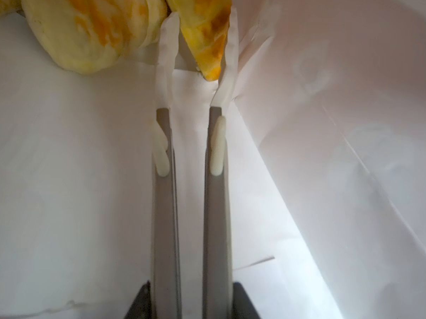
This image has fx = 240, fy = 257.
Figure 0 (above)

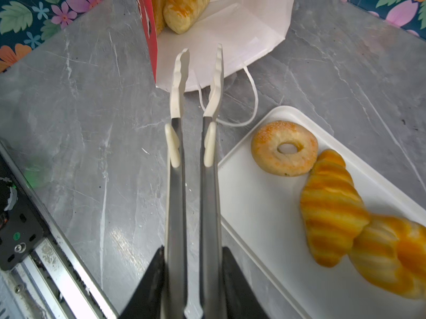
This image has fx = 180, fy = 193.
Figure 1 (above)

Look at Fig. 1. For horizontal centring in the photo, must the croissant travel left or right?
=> left
